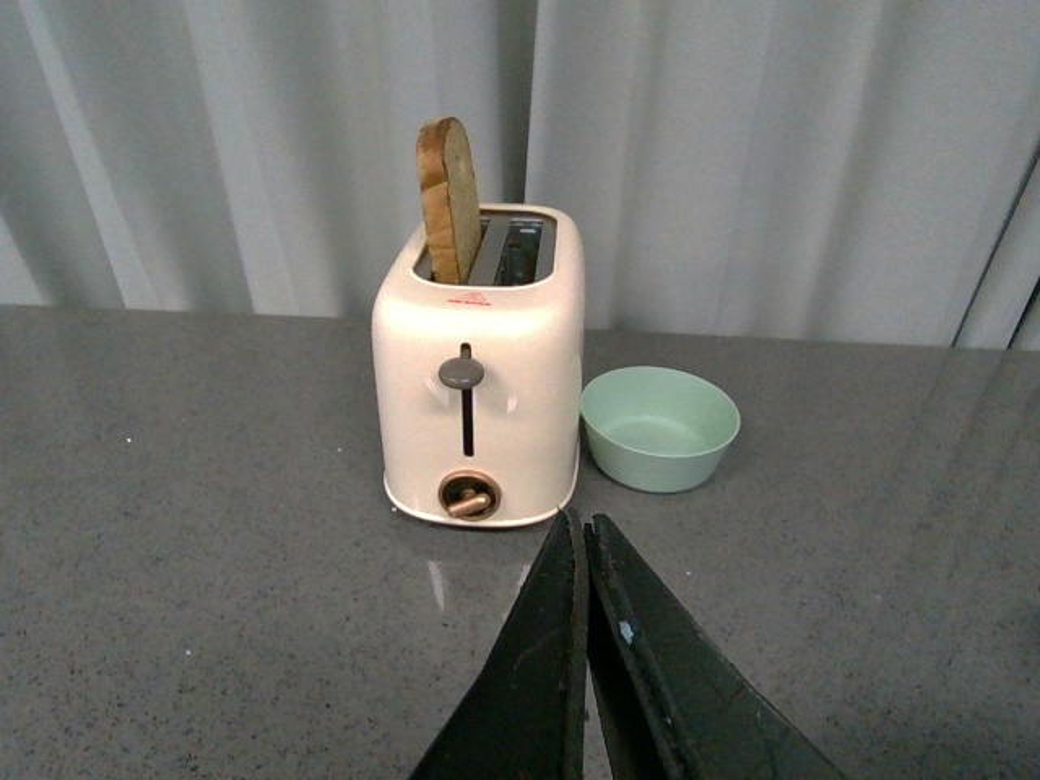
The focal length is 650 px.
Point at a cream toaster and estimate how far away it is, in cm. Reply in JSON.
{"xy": [481, 392], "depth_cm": 36.3}
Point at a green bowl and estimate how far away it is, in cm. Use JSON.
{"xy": [658, 426], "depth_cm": 54.7}
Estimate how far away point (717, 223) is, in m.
0.630
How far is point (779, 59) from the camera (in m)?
0.547
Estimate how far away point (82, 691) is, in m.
0.336
